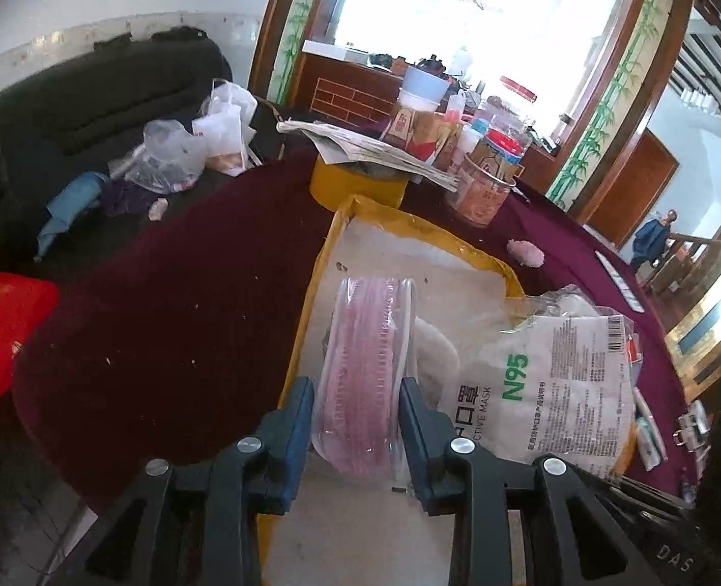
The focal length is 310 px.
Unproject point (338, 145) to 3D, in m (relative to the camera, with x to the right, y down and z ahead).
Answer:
(-0.022, -0.149, 0.289)

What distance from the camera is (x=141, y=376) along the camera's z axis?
0.144 meters

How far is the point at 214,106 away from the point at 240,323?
956mm

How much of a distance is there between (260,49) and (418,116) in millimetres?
1296

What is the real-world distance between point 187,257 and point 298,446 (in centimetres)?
19.3

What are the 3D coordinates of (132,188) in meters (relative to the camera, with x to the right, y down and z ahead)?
(-0.648, -0.307, 0.681)

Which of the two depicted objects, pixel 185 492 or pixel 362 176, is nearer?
pixel 185 492

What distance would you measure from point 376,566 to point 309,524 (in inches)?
1.69

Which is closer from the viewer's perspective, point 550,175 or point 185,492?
point 185,492

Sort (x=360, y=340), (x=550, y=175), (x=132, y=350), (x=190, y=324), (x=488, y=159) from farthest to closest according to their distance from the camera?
(x=550, y=175) > (x=488, y=159) > (x=190, y=324) > (x=132, y=350) > (x=360, y=340)

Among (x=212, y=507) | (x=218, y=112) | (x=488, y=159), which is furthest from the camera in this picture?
(x=218, y=112)

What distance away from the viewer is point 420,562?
0.120m

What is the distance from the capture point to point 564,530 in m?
0.041

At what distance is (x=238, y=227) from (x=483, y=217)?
0.322 metres

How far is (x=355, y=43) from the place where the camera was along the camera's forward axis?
1.149 m

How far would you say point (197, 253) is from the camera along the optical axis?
221 millimetres

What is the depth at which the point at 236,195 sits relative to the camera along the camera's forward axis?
0.287 m

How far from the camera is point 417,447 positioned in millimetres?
80

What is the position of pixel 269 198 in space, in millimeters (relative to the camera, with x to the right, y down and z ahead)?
(-92, -97, 300)

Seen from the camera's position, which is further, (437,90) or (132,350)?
(437,90)

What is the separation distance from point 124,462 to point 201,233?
0.188 meters

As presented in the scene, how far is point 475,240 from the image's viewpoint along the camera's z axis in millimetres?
386

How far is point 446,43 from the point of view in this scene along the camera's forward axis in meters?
1.025
